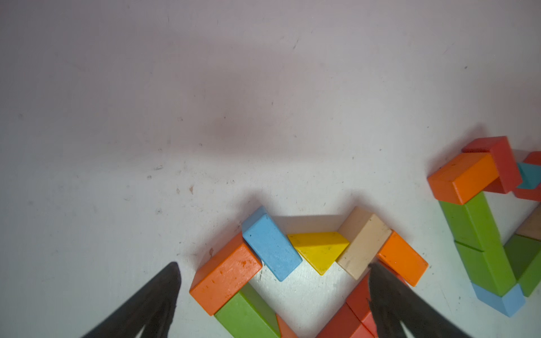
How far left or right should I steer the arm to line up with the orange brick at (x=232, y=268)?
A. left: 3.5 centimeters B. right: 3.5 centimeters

A

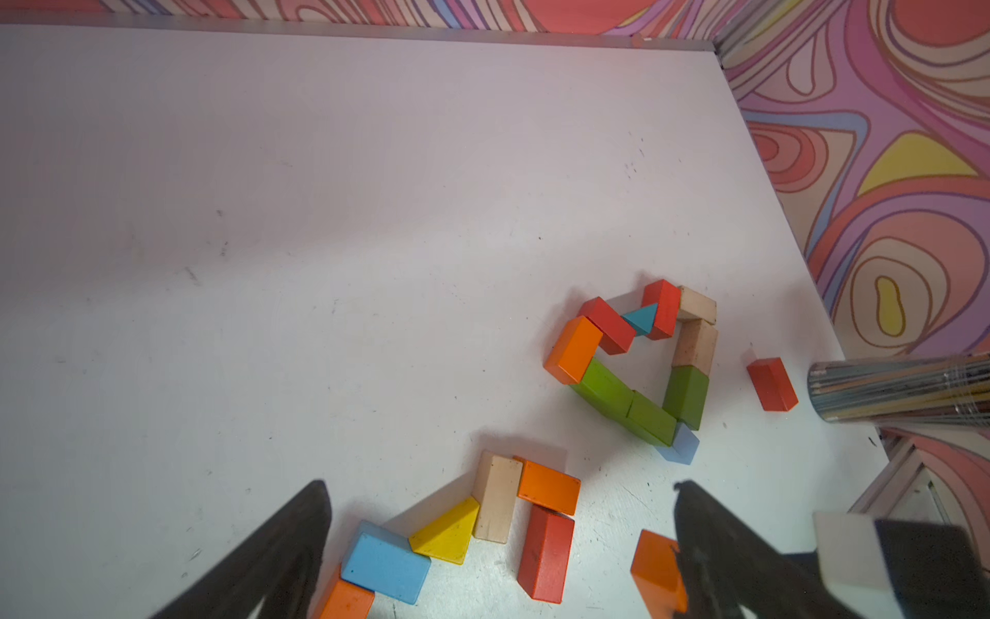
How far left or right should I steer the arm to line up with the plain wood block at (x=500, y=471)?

Right: 0.3 centimeters.

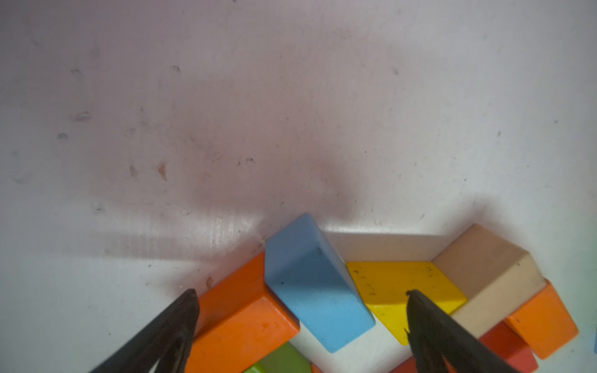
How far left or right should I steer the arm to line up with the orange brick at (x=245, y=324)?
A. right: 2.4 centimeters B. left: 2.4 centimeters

B

